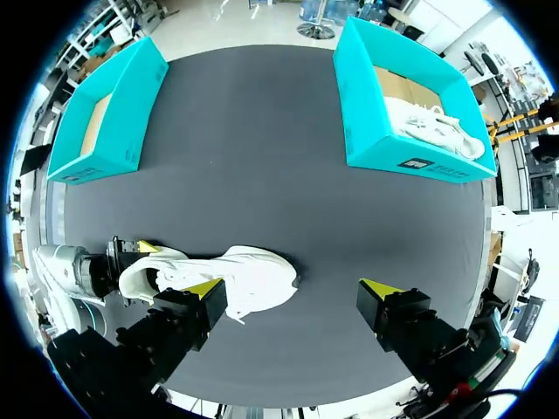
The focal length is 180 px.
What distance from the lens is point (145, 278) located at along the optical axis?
235mm

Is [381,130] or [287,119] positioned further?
[287,119]

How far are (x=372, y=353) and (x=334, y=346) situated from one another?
0.402 feet

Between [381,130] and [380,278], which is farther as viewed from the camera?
[380,278]

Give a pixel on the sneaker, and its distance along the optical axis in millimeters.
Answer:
[239,276], 228 millimeters

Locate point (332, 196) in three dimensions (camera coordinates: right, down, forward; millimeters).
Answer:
(68, -31, 314)

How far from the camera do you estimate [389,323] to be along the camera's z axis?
0.212 feet

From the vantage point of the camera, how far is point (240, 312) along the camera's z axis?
9.38 inches

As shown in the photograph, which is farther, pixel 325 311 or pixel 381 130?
pixel 325 311

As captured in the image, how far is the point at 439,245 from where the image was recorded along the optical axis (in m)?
0.342

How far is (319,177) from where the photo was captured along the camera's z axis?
0.312 m

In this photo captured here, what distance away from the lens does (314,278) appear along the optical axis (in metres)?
0.311

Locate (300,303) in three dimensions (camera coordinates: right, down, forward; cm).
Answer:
(1.4, 16.2, 30.9)

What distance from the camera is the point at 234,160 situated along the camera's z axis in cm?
29.8

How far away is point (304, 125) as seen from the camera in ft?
1.014

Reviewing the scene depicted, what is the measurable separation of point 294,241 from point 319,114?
24.1 centimetres

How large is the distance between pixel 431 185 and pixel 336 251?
28.0 centimetres

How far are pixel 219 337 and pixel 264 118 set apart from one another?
0.441 metres
